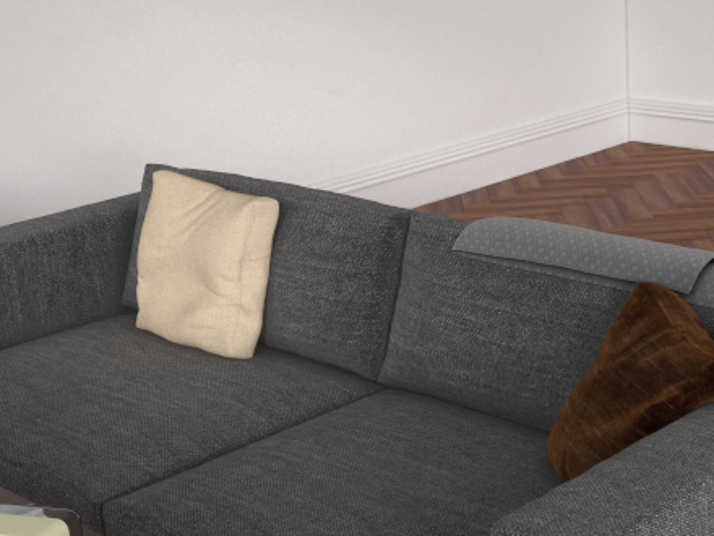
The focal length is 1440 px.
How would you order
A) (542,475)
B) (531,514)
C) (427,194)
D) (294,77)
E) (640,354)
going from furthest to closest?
1. (427,194)
2. (294,77)
3. (542,475)
4. (640,354)
5. (531,514)

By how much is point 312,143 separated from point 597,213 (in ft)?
4.38

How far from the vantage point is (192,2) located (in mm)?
5813

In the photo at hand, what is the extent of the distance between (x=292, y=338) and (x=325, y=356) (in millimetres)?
122

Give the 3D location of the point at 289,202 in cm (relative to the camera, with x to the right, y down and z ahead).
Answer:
(-18, -18, 392)

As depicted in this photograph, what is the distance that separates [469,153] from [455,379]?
3763 millimetres

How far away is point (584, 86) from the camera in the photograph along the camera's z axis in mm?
7657

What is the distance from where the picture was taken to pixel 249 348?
386 cm

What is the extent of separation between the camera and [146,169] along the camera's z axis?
440cm

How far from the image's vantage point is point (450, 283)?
11.3ft

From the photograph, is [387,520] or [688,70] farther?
[688,70]

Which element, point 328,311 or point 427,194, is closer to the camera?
point 328,311

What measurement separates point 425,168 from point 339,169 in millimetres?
540

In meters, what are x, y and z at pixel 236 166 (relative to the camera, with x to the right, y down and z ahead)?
(-0.50, -0.43, 6.10)

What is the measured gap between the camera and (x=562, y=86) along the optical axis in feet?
24.7

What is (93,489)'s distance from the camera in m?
3.19

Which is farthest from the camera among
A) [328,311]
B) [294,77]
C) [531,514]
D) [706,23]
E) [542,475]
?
[706,23]

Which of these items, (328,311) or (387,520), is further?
(328,311)

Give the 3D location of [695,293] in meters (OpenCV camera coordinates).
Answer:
(0.71, 0.05, 2.98)

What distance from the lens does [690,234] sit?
6063 mm

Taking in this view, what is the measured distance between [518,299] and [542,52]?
4.28 metres

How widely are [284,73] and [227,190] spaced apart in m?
2.33

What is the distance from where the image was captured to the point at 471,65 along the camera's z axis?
7006 mm
